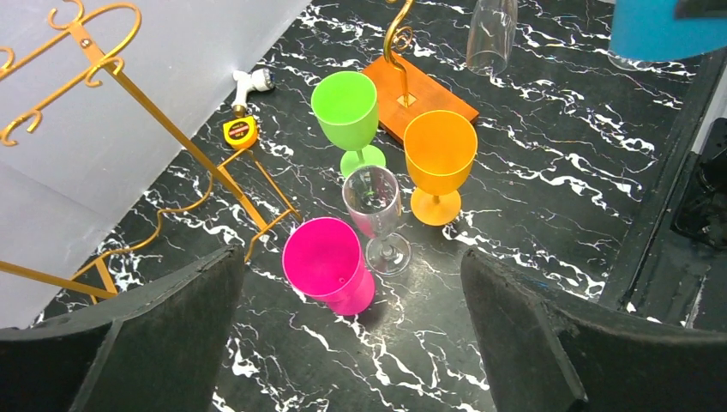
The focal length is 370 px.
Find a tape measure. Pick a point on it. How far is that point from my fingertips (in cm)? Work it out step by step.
Where the fingertips would meet: at (350, 253), depth ≈ 14.9 cm
Tape measure: at (241, 128), depth ≈ 65.9 cm
Forward = object depth - fingertip depth = 65.9 - 14.9 = 51.0 cm
Right of the fingertips ≈ -20.3 cm
Down from the fingertips ≈ -16.2 cm
Distance = sqrt(forward^2 + right^2 + down^2) = sqrt(51.0^2 + (-20.3)^2 + (-16.2)^2) = 57.2 cm
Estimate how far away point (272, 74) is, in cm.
69.6
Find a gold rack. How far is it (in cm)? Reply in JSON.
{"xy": [105, 60], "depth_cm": 29.7}
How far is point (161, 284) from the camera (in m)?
0.100
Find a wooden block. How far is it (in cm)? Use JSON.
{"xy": [435, 98], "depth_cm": 61.7}
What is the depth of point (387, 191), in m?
0.371
